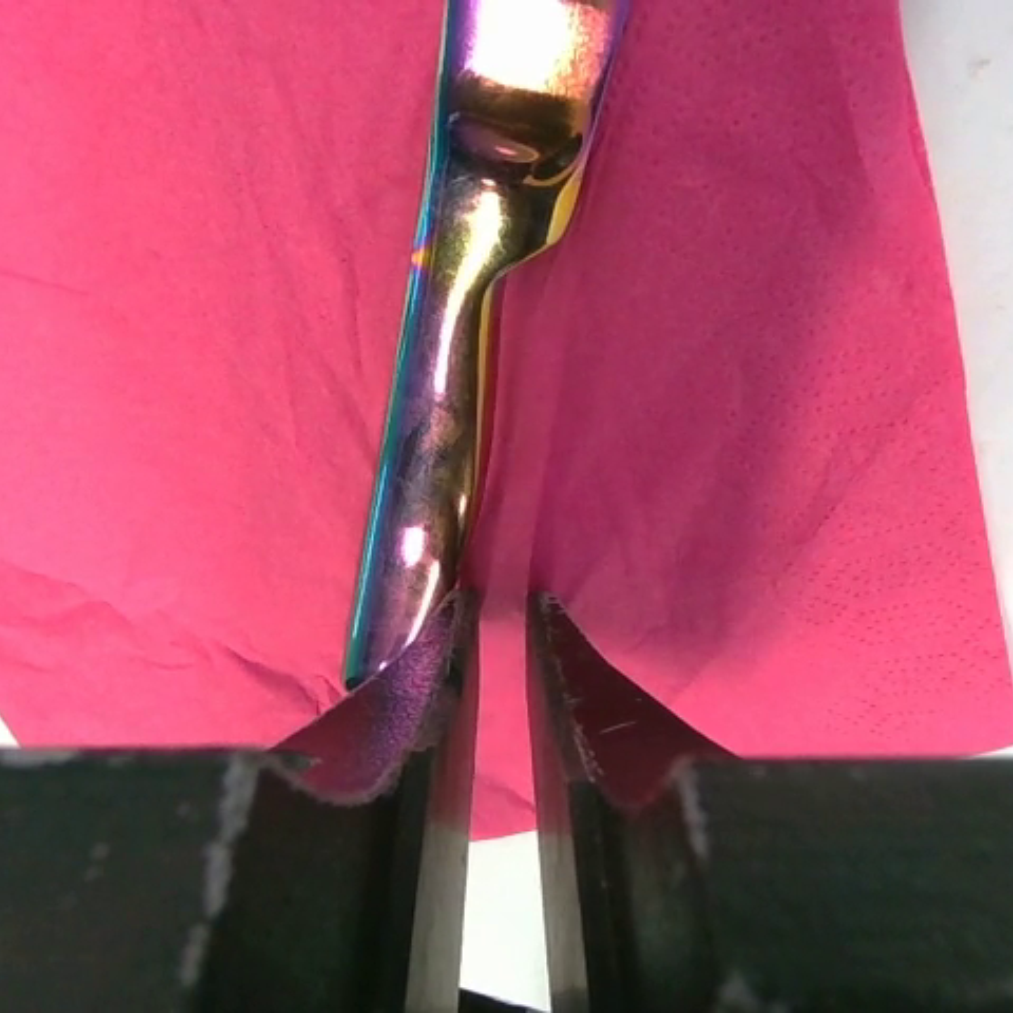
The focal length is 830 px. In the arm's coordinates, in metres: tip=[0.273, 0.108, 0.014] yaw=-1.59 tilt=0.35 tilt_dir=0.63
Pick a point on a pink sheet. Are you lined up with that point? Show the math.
Pink sheet: pixel (121, 222)
Spot straight below the gripper: (500, 605)
Offset right in the image ≈ -0.054 m
Offset up in the image ≈ 0.067 m
Image right, in the arm's axes = (cos(yaw), sin(yaw)) = (cos(-1.59), sin(-1.59)) = (-0.019, -1.000)
Image up, in the arm's axes = (-sin(yaw), cos(yaw)) = (1.000, -0.019)
Move = offset right × image right + offset up × image up = -0.054 × (-0.019, -1.000) + 0.067 × (1.000, -0.019) = (0.068, 0.053) m
New position = tip + move = (0.273, 0.108) + (0.068, 0.053) = (0.341, 0.161) m
Distance to move = √(0.068² + 0.053²) = 0.086 m
Lined up (within 0.02 m)? 0.086 ≥ 0.02, so no
